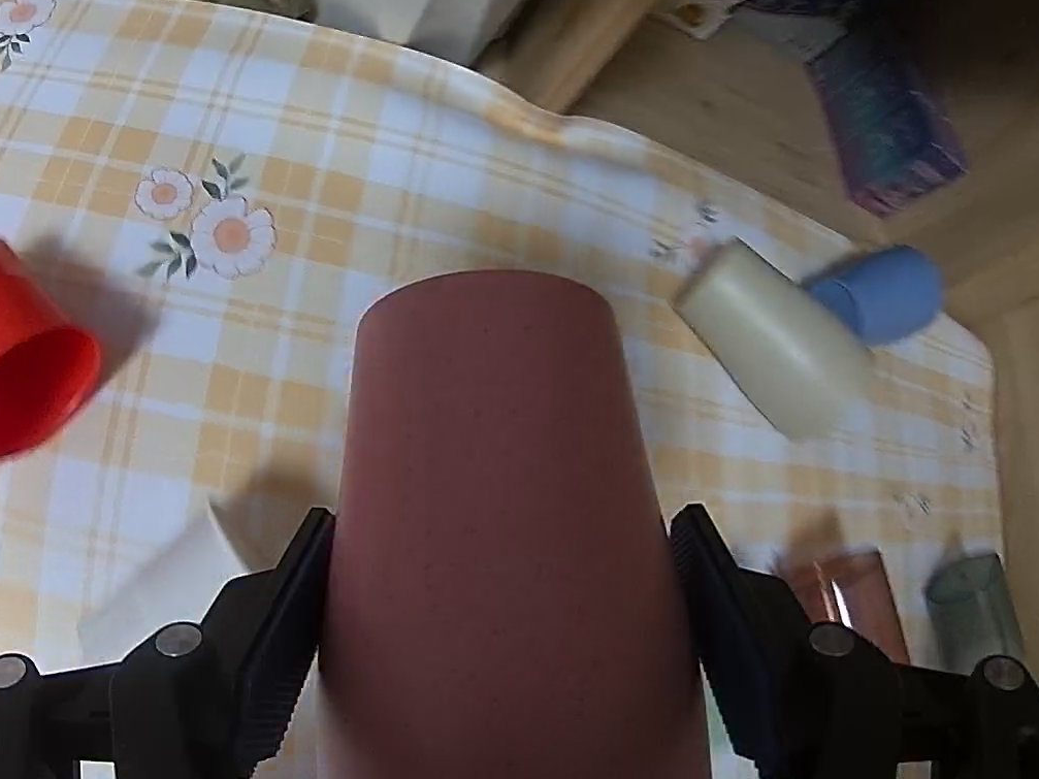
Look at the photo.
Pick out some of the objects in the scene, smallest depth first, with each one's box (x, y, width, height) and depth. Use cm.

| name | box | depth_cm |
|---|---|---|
| red plastic cup | [782, 547, 128, 117] | 26.5 |
| beige cup | [673, 238, 200, 202] | 30.3 |
| blue cup | [803, 246, 140, 100] | 36.3 |
| purple box | [807, 23, 160, 194] | 48.0 |

